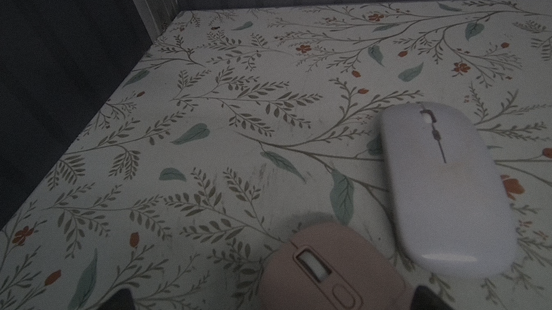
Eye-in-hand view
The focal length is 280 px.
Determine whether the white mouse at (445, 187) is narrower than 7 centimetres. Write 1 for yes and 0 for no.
1
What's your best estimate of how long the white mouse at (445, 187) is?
approximately 10.2 centimetres
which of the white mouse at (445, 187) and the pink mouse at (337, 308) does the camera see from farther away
the white mouse
